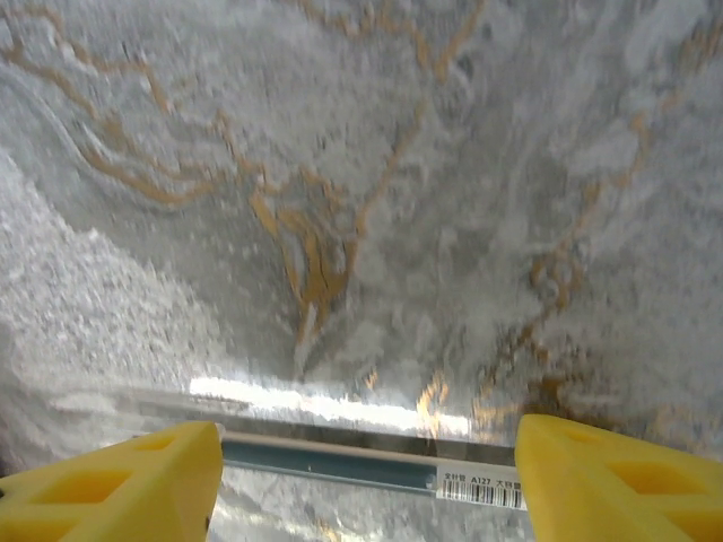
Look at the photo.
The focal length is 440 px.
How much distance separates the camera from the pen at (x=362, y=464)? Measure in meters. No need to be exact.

0.11 m

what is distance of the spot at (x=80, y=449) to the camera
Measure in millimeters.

131 mm

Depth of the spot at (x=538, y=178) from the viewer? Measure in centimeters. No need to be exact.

8 cm

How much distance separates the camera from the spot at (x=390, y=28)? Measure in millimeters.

82 mm

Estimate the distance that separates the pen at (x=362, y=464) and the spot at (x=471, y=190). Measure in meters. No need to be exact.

0.07 m

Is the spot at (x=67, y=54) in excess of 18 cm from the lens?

no

